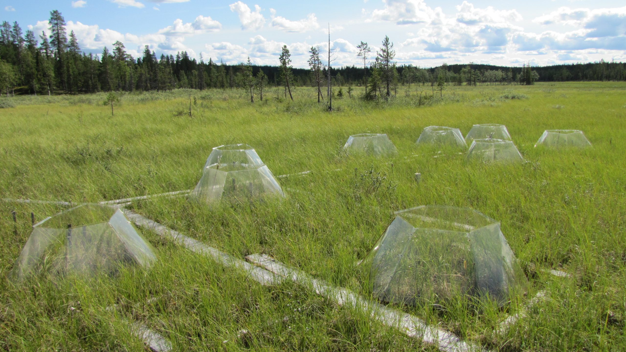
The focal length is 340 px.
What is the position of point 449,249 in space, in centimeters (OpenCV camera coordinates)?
(100, 54, 253)

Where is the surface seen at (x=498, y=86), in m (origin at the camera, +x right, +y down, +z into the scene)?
(39.19, -18.88, 72.69)

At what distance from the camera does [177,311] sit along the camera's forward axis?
8.02ft

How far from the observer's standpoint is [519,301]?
2.32 m

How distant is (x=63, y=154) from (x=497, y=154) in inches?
360

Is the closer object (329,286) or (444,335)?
(444,335)

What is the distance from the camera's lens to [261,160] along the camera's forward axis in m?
5.61

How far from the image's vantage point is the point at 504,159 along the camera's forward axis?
6.11 m

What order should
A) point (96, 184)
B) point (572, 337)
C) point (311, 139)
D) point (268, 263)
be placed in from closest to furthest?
point (572, 337) < point (268, 263) < point (96, 184) < point (311, 139)

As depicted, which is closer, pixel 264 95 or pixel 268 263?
pixel 268 263

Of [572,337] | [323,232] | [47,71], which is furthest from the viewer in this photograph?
[47,71]

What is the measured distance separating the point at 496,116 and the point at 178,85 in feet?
232

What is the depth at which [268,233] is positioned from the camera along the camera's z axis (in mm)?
3674

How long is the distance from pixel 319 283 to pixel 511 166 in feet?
15.0

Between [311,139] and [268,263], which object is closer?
[268,263]

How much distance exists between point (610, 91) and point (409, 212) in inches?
1771

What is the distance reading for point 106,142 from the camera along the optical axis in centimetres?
960

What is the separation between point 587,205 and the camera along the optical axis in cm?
390

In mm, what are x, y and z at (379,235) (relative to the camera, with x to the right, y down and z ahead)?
(674, 607, 3516)

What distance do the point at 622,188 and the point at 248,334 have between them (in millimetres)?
5032

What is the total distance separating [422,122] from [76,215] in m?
11.2

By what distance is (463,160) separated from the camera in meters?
6.37

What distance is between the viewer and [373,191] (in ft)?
15.3
